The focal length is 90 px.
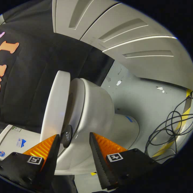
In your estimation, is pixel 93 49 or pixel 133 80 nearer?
pixel 133 80

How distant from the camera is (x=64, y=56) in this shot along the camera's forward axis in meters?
0.80

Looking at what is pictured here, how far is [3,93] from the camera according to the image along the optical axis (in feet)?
1.99

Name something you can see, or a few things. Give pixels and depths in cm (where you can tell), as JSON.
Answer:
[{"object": "seat", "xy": [77, 103]}, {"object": "lid", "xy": [56, 104]}, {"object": "grey floor", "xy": [140, 99], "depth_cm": 52.4}]

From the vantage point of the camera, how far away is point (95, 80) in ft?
3.34

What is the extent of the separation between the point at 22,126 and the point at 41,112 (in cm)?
45.5

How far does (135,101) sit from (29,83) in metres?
1.02

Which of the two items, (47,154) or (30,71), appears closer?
(47,154)

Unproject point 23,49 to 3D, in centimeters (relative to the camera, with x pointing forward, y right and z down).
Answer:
(57.7, -73.8, -63.3)

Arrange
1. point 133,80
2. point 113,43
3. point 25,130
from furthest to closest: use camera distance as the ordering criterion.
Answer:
point 133,80 > point 25,130 > point 113,43

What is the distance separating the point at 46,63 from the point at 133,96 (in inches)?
34.89

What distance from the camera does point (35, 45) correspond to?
624 millimetres

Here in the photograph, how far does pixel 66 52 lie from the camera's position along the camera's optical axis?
2.597 feet

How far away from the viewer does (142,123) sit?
0.46 meters

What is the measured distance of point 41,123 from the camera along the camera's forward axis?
97.9 centimetres

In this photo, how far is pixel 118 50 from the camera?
29.9 cm

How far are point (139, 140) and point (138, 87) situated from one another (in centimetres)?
38.4

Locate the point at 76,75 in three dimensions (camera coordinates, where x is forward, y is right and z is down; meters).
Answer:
(0.922, -0.213, -0.268)
